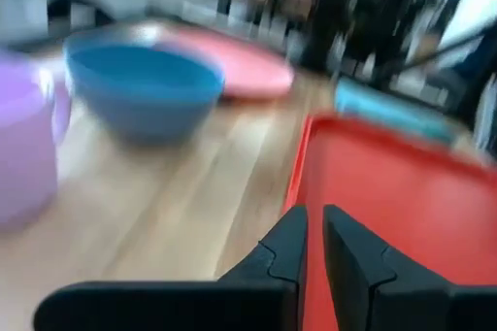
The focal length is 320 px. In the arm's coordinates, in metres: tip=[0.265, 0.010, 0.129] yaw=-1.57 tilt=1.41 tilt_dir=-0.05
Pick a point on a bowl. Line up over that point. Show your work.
Bowl: at (144, 85)
Going straight down, the gripper lands: below the picture
Offset right in the picture: about -0.171 m
Offset up in the picture: about 0.293 m
Picture right, in the arm's axes = (cos(yaw), sin(yaw)) = (cos(-1.57), sin(-1.57)) = (0.001, -1.000)
Picture up, in the arm's axes = (-sin(yaw), cos(yaw)) = (1.000, 0.001)
Move = offset right * picture right + offset up * picture up = -0.171 * (0.001, -1.000) + 0.293 * (1.000, 0.001) = (0.293, 0.171) m
Goal = tip + move = (0.265, 0.010) + (0.293, 0.171) = (0.558, 0.181) m
Distance to move = sqrt(0.293^2 + 0.171^2) = 0.339 m
Lined up already (within 0.02 m)? 0.339 >= 0.02, so no
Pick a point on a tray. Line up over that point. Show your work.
Tray: at (472, 228)
Going straight down, the gripper lands: below the picture
Offset right in the picture: about 0.252 m
Offset up in the picture: about 0.204 m
Picture right, in the arm's axes = (cos(yaw), sin(yaw)) = (cos(-1.57), sin(-1.57)) = (0.001, -1.000)
Picture up, in the arm's axes = (-sin(yaw), cos(yaw)) = (1.000, 0.001)
Move = offset right * picture right + offset up * picture up = 0.252 * (0.001, -1.000) + 0.204 * (1.000, 0.001) = (0.204, -0.252) m
Goal = tip + move = (0.265, 0.010) + (0.204, -0.252) = (0.469, -0.242) m
Distance to move = sqrt(0.204^2 + (-0.252)^2) = 0.324 m
Lined up already (within 0.02 m)? 0.324 >= 0.02, so no
